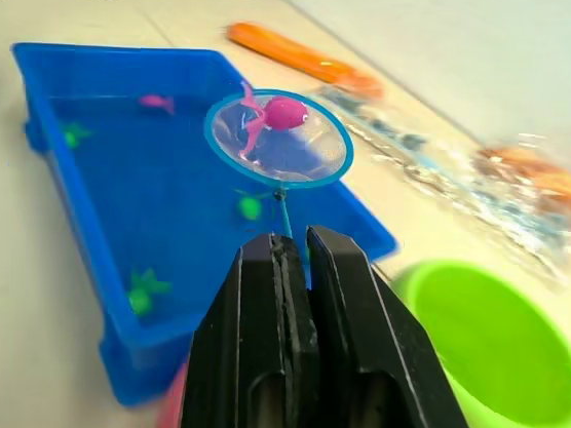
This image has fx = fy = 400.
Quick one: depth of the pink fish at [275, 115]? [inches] 7.8 inches
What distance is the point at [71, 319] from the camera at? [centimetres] 23.3 centimetres
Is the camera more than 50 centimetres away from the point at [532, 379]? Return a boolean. False
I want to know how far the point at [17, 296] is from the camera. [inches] 9.1 inches
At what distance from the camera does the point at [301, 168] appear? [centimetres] 18.1 centimetres
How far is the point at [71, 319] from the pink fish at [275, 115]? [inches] 6.6 inches
